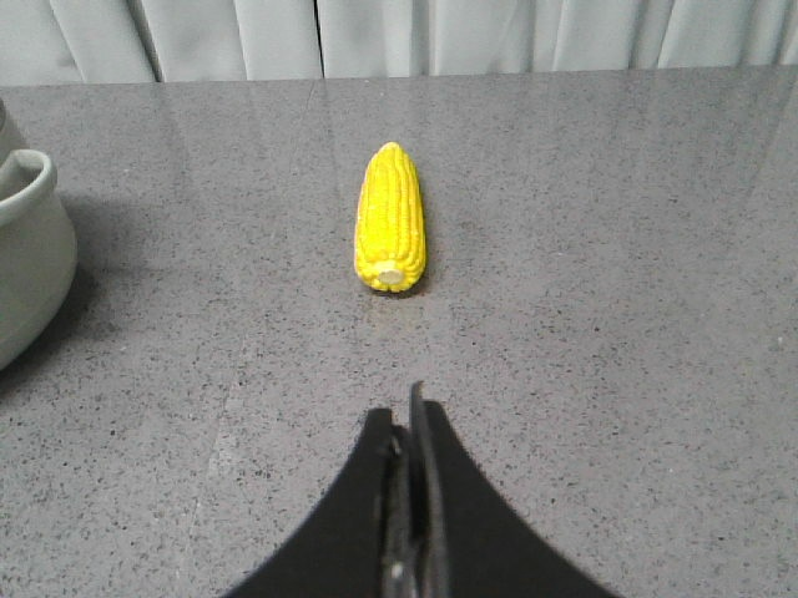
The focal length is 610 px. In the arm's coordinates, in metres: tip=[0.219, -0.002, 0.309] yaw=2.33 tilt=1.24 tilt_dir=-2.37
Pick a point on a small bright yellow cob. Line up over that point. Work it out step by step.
Small bright yellow cob: at (389, 229)
Spot straight below the gripper: below the image
Error right in the image ≈ -0.017 m
Error up in the image ≈ 0.290 m
Image right, in the arm's axes = (cos(yaw), sin(yaw)) = (cos(2.33), sin(2.33)) = (-0.688, 0.725)
Image up, in the arm's axes = (-sin(yaw), cos(yaw)) = (-0.725, -0.688)
Move = error right * image right + error up * image up = -0.017 * (-0.688, 0.725) + 0.290 * (-0.725, -0.688) = (-0.199, -0.212) m
Target = tip + move = (0.219, -0.002) + (-0.199, -0.212) = (0.020, -0.214) m
Length of the move = sqrt((-0.199)^2 + (-0.212)^2) = 0.291 m
Already lined up (within 0.02 m)? 0.291 >= 0.02, so no
